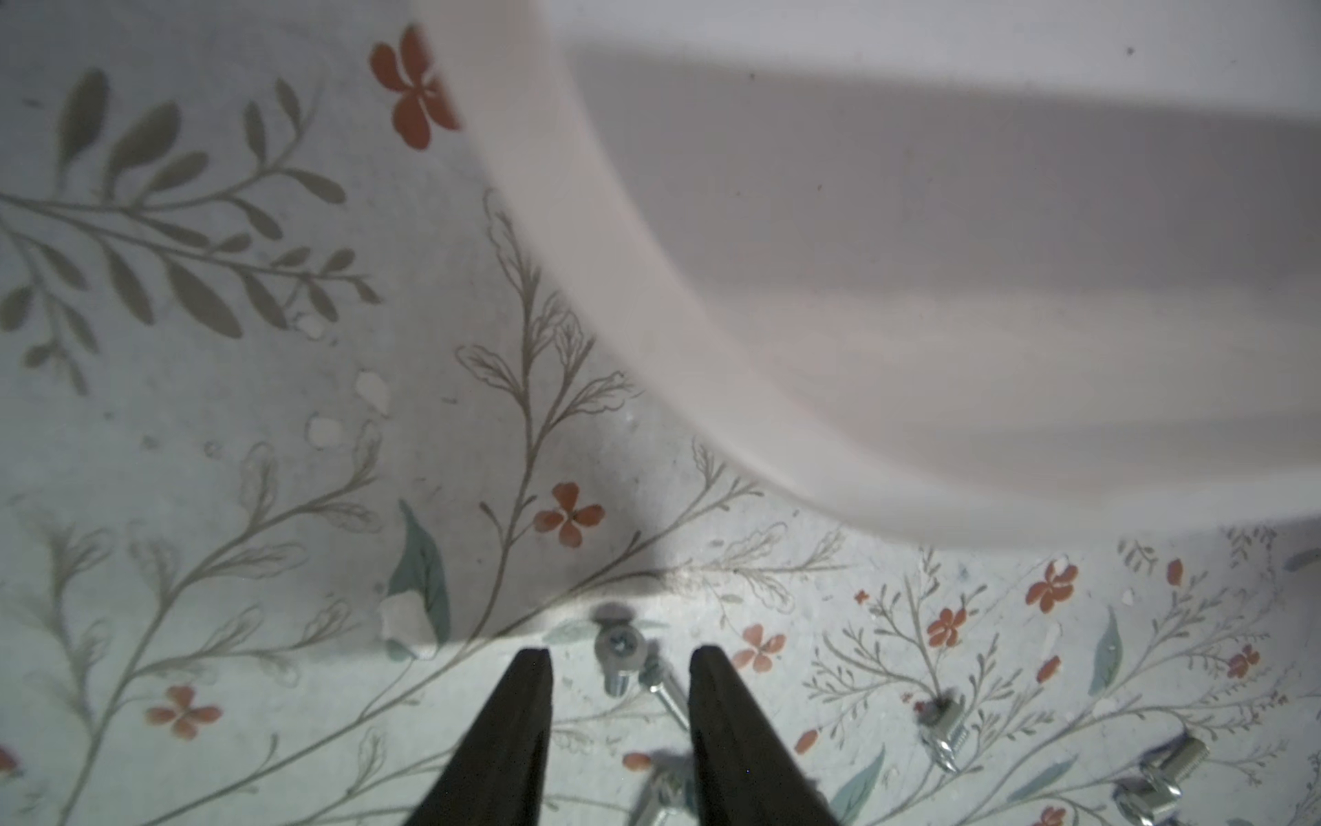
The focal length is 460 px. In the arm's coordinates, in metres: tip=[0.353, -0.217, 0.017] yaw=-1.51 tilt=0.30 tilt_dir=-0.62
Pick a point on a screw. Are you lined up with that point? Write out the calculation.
Screw: at (621, 646)
Going straight down, the gripper lands at: (623, 637)
Error right in the picture: about 0.000 m
Error up in the picture: about -0.002 m
Picture right, in the arm's axes = (cos(yaw), sin(yaw)) = (cos(-1.51), sin(-1.51)) = (0.061, -0.998)
Picture up, in the arm's axes = (-sin(yaw), cos(yaw)) = (0.998, 0.061)
Move = error right * picture right + error up * picture up = 0.000 * (0.061, -0.998) + (-0.002) * (0.998, 0.061) = (-0.002, 0.000) m
Target = tip + move = (0.353, -0.217) + (-0.002, 0.000) = (0.351, -0.217) m
Distance to move = sqrt((-0.002)^2 + 0.000^2) = 0.002 m
Lined up (within 0.02 m)? 0.002 < 0.02, so yes
